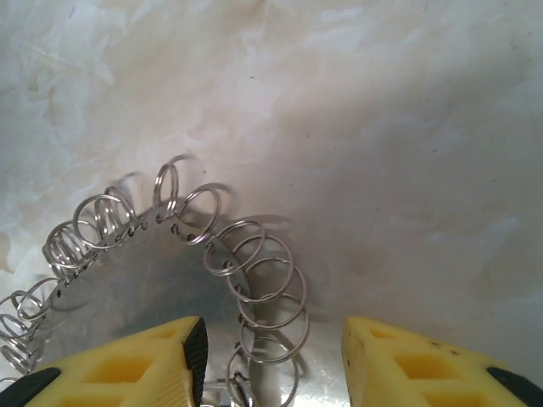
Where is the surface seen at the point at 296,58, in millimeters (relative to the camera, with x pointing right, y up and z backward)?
(8, 49, -109)

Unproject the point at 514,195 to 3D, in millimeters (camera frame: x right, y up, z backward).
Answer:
(59, 3, -80)

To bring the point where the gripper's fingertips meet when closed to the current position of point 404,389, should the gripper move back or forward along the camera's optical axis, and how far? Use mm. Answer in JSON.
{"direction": "back", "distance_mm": 36}

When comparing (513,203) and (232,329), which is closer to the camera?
(513,203)

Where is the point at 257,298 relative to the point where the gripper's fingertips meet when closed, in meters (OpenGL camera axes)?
(-0.006, 0.004, -0.022)

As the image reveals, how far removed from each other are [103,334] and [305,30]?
0.498 ft

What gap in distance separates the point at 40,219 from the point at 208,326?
13.1cm

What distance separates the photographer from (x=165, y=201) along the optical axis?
0.452 ft

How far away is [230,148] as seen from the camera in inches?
4.80

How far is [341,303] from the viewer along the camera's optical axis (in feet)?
0.328

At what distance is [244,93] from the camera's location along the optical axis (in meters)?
0.119

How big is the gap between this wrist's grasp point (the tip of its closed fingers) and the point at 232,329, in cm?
3.0

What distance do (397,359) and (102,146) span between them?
154 millimetres

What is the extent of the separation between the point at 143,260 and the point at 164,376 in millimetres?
85

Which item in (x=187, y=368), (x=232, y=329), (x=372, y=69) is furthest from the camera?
(x=232, y=329)

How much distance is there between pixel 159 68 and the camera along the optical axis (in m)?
0.142

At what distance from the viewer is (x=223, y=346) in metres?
0.120

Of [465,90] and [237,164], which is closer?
[465,90]

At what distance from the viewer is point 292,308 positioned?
108mm

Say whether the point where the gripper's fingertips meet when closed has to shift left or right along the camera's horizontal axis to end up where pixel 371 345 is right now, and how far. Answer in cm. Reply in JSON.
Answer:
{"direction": "right", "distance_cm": 2.1}

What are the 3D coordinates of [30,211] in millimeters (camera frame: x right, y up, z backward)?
(-141, -3, -193)

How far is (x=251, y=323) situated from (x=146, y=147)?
3.40 inches

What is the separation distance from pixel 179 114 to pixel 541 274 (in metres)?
0.128

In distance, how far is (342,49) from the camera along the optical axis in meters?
0.102

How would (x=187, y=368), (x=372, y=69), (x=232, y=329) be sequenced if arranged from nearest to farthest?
1. (x=187, y=368)
2. (x=372, y=69)
3. (x=232, y=329)

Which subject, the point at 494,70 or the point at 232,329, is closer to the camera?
the point at 494,70

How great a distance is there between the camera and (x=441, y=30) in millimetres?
88
